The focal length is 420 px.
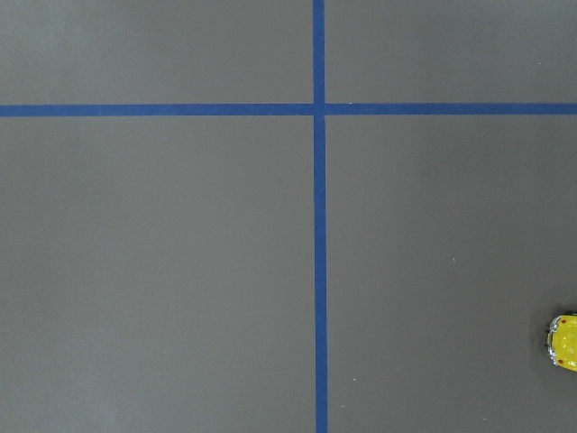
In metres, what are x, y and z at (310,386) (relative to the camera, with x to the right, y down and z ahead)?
(0.019, 0.146, 0.363)

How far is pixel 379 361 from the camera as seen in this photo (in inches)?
14.27

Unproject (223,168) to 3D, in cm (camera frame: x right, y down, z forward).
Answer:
(-5.7, -4.3, 36.3)

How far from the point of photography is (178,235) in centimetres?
36.3

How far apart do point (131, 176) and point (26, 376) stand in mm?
198

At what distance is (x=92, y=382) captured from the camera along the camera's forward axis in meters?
0.364

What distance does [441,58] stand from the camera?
0.362 m

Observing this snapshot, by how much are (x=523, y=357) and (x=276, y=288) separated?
223 mm

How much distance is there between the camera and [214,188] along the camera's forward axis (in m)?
0.363

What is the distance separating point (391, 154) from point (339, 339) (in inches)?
6.55

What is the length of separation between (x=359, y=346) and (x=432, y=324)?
0.217ft

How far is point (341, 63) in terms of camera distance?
363 mm

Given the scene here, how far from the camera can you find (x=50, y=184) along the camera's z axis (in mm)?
364

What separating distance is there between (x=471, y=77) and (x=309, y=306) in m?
0.243

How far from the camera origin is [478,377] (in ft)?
1.188

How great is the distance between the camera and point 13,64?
364mm

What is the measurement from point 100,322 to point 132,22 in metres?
0.263

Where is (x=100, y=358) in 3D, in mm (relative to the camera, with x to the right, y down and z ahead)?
(-164, 122, 364)
